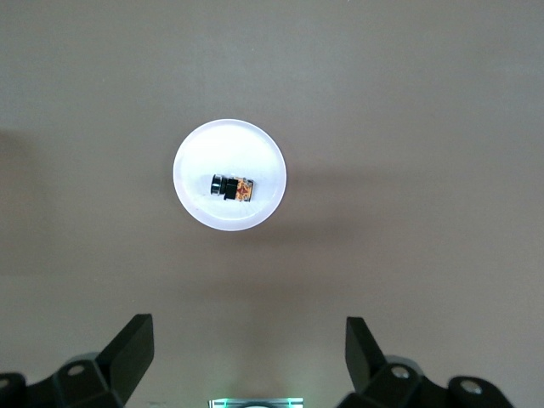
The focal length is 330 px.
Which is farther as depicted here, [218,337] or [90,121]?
[218,337]

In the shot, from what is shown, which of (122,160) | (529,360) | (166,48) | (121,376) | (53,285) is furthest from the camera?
(529,360)

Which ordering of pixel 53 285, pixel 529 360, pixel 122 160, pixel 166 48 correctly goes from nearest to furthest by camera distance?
pixel 166 48
pixel 122 160
pixel 53 285
pixel 529 360

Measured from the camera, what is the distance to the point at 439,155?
552mm

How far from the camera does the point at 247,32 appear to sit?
0.503 meters

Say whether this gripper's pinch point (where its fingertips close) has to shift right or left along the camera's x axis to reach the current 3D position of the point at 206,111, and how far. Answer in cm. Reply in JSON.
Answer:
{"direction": "left", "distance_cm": 9.9}

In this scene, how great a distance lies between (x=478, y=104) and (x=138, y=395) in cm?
83.2

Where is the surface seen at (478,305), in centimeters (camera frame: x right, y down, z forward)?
(38.9, 19.1, 62.1)

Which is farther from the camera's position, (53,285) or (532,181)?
(53,285)

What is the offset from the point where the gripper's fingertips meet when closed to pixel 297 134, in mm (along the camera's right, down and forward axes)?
(49, -176, 378)

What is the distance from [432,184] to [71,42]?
626 mm

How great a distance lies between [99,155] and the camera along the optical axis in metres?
0.545

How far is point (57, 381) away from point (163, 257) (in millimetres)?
509

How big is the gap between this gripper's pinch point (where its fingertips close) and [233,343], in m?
0.520

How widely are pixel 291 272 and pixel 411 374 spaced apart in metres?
0.502

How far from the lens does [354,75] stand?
1.705 feet

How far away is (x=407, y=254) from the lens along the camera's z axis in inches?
23.43

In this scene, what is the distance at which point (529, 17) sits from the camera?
501 millimetres

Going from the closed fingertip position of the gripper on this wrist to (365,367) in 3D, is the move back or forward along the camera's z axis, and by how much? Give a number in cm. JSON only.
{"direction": "back", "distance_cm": 4.7}

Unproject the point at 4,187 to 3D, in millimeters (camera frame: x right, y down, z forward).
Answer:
(-460, -31, 556)

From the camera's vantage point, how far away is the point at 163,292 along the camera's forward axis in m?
0.608

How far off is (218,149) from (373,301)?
1.305 feet

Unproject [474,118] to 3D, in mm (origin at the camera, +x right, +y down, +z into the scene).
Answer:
(331, -143, 538)

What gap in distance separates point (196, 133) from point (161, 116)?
0.067 meters

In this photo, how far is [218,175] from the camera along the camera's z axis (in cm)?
55.2

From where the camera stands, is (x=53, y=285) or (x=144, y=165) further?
(x=53, y=285)

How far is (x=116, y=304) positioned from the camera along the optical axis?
61.3cm
